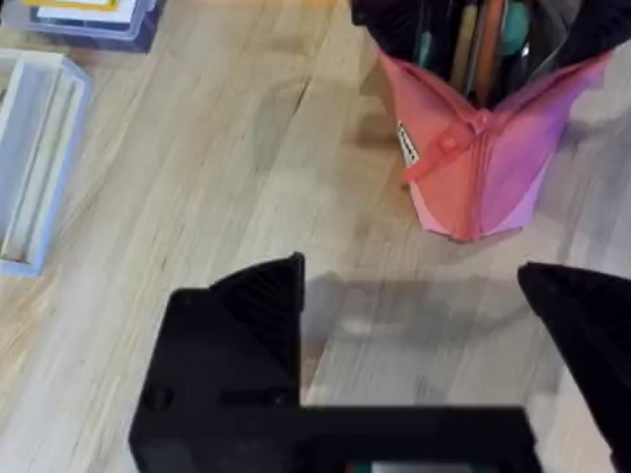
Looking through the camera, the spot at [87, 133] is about 17 in away.
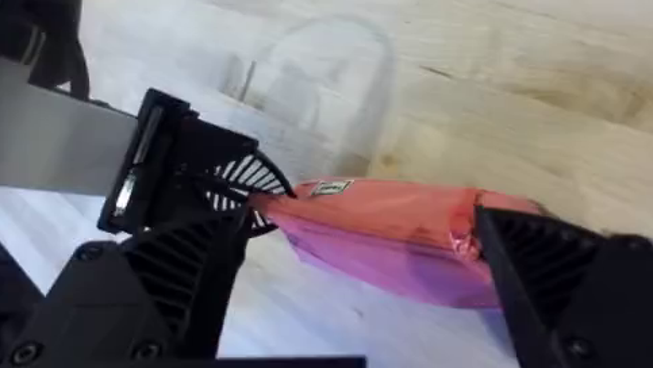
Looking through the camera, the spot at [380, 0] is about 18 in away.
